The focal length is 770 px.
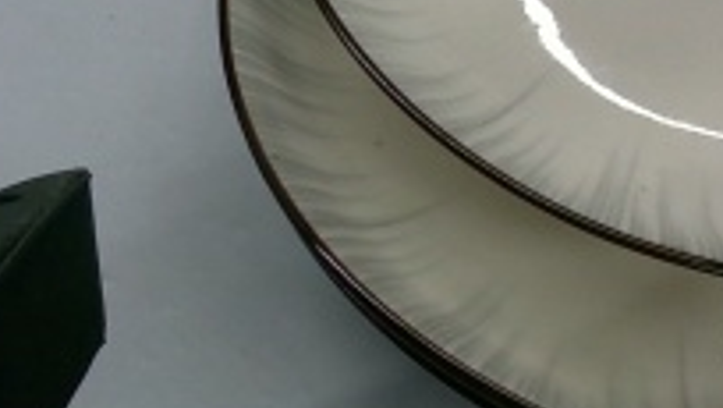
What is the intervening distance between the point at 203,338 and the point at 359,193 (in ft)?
0.154

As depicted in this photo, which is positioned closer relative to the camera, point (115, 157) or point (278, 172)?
point (278, 172)

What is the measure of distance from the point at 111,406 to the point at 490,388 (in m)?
0.080

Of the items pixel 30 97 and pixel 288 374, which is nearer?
pixel 288 374

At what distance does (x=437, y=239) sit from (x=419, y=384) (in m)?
0.031

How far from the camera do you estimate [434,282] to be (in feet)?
0.390

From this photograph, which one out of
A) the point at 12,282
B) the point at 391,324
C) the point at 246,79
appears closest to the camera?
the point at 12,282

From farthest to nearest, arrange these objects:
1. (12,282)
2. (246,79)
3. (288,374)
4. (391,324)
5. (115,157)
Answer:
(115,157)
(288,374)
(246,79)
(391,324)
(12,282)

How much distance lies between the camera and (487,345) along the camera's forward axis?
0.111m

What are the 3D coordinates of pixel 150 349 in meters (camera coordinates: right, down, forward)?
(-0.041, 0.028, 0.150)

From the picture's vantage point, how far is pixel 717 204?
0.132 metres

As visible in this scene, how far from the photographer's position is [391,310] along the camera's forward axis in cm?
10.4

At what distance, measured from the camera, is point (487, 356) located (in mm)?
109

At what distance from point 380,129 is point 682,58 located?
64 millimetres

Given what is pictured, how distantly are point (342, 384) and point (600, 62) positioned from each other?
8.1 cm

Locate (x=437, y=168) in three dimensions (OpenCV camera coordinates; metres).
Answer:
(0.013, -0.006, 0.134)

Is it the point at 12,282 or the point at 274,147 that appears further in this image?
the point at 274,147

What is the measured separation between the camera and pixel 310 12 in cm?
14.5

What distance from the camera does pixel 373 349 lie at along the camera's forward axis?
14.5cm

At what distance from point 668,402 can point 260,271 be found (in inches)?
3.13

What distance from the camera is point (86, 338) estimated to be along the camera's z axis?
0.086 metres

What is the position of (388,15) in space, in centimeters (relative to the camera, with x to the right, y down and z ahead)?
(0.5, -3.6, 14.4)

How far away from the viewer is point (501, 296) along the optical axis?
0.120 m
